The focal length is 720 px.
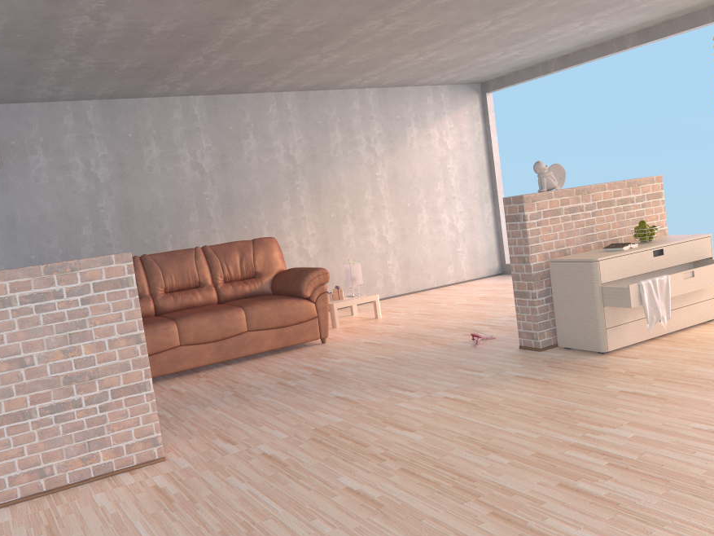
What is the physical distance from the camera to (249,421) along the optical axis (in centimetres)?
411

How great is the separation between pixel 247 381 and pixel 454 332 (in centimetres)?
179

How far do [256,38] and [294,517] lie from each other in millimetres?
3823

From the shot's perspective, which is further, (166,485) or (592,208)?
(592,208)

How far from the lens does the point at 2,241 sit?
6.53 metres

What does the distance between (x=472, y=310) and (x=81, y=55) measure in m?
4.02

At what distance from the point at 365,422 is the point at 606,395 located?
1251mm

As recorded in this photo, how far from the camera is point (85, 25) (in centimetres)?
452

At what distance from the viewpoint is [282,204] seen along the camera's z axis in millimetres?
7893

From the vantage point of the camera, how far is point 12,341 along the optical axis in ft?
10.7

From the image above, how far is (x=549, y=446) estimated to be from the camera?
10.2 ft

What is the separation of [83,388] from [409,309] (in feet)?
14.6

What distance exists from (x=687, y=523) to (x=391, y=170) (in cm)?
663

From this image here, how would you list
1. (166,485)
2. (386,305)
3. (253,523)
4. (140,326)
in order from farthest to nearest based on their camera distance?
(386,305), (140,326), (166,485), (253,523)

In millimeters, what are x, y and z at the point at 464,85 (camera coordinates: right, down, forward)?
(1354, -2302, 9117)

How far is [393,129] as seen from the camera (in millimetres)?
8600

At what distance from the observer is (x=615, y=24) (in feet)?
22.0

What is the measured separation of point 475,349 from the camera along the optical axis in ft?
17.1

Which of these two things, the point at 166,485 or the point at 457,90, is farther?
the point at 457,90

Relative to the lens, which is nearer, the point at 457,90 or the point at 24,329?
the point at 24,329

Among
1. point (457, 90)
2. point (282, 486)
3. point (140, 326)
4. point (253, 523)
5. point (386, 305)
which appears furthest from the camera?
point (457, 90)

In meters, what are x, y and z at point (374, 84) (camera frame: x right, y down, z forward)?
(0.19, -2.08, 8.19)

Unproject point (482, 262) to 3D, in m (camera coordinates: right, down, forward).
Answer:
(1.61, -0.07, 9.28)
